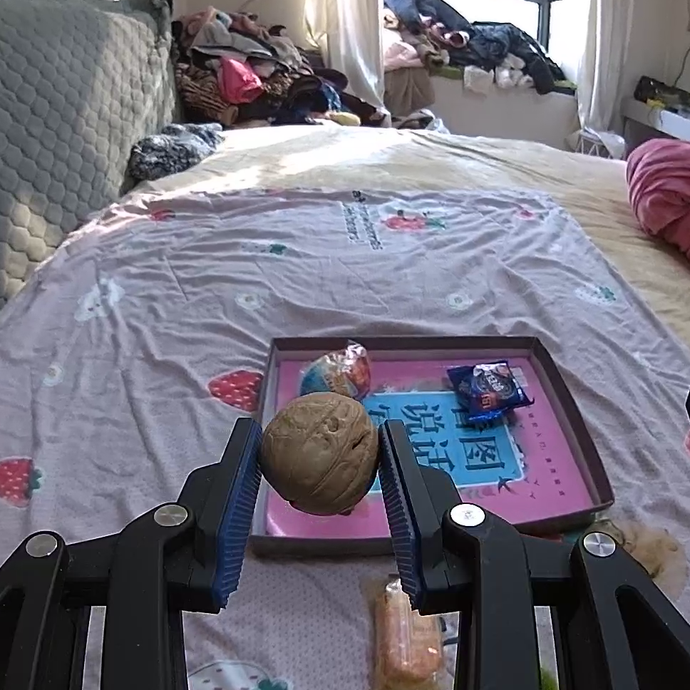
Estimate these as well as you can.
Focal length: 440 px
A grasp on the walnut at x=318, y=453 requires a jaw opening of about 3 cm.
The camera sees the tray at x=581, y=443 at a depth of 36 cm.
The walnut at x=318, y=453 appears at a camera distance of 10 cm.
The actual distance between the orange wrapped biscuit at x=403, y=642 and the lilac strawberry-print sheet at x=189, y=343 is close to 39 cm.
The straight-line distance between the blue candy packet at x=490, y=389 and the tray at x=581, y=443 is 11 cm.
Along the camera's viewing axis, the orange-and-blue wrapped snack at x=340, y=371 is 40 cm out.
